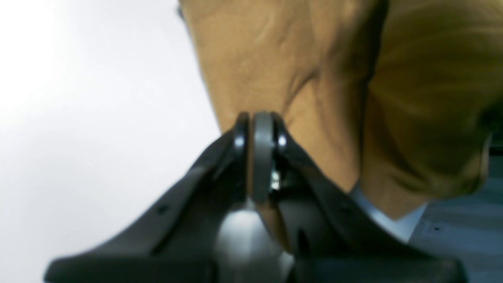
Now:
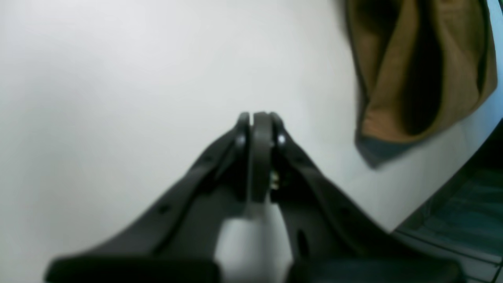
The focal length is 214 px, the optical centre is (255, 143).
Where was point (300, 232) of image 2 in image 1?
on the gripper
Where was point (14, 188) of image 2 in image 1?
out of view
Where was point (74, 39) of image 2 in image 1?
out of view
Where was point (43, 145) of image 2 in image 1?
out of view
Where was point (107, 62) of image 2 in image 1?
out of view
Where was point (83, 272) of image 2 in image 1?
on the gripper
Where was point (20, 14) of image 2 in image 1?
out of view
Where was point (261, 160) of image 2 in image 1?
moved
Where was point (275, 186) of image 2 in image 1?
on the gripper
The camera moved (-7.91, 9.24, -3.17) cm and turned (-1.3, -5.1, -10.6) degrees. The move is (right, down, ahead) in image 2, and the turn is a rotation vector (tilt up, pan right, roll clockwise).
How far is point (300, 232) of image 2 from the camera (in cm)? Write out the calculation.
Match in image 1: it moves with the camera, so can't triangulate
Depth: about 8.1 cm
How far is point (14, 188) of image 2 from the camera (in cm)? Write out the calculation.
Match in image 1: out of view, so can't triangulate
Depth: about 8.5 cm
